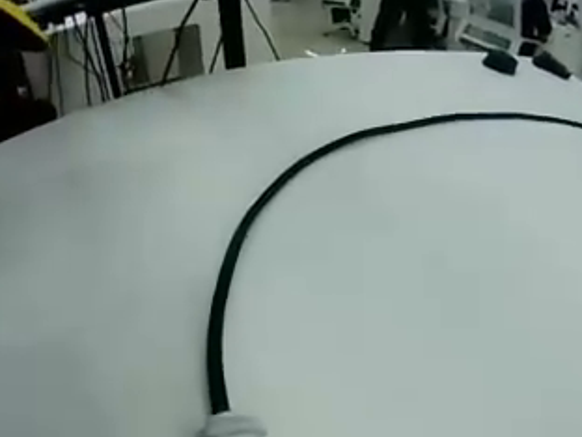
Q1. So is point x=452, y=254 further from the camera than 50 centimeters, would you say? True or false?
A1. false

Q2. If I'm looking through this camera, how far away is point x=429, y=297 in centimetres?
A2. I'd say 17.7 centimeters.

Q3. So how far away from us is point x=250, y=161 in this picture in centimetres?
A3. 27.6 centimeters or so.

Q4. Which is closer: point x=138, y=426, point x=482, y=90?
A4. Point x=138, y=426.

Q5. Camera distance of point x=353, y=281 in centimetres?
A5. 18.5 centimeters.

